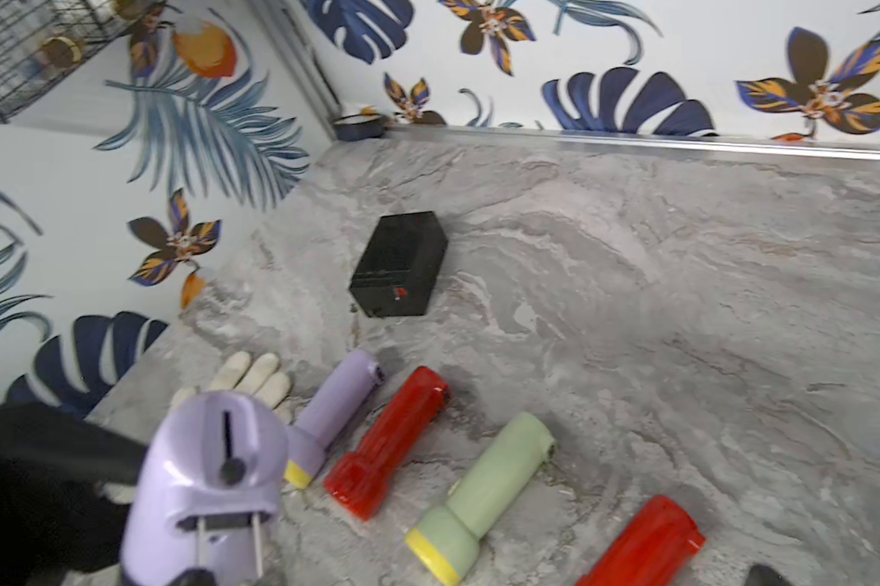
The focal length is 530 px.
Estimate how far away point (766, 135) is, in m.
0.554
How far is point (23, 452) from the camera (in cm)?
17.0
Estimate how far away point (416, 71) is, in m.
0.757
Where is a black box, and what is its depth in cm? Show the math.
Pixel: (406, 249)
Edges: (381, 316), (416, 212)
Span in pixels = √((416 − 381)² + (316 − 212)²) = 110 px
Actual span ≈ 10.9 cm
Distance from the camera = focal length × actual span / span in pixels = 530 × 10.9 / 110 = 52.5 cm
